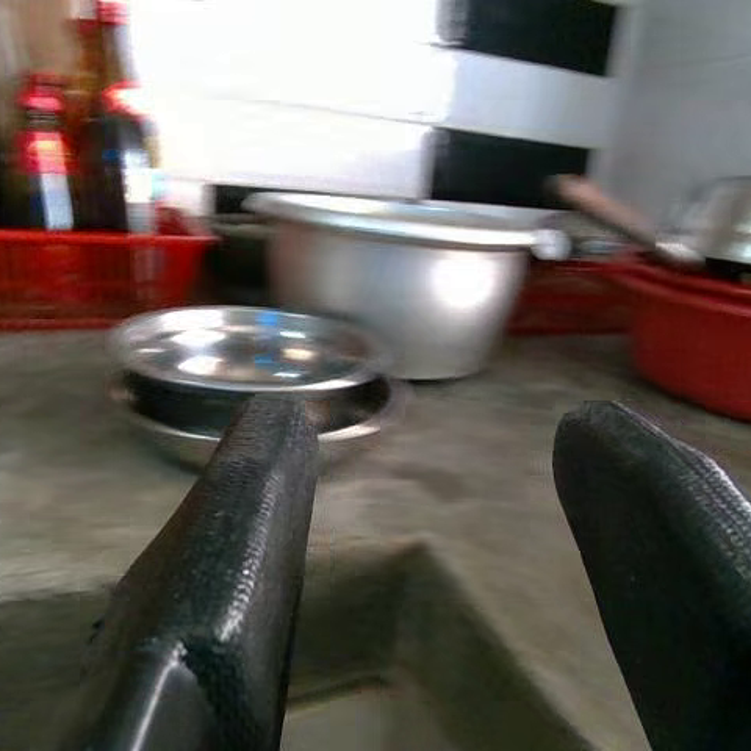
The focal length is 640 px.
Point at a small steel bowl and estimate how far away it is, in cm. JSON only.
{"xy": [246, 351], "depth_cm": 40.7}
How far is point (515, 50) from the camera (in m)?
0.834
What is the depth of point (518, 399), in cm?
47.8
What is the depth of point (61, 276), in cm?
50.6
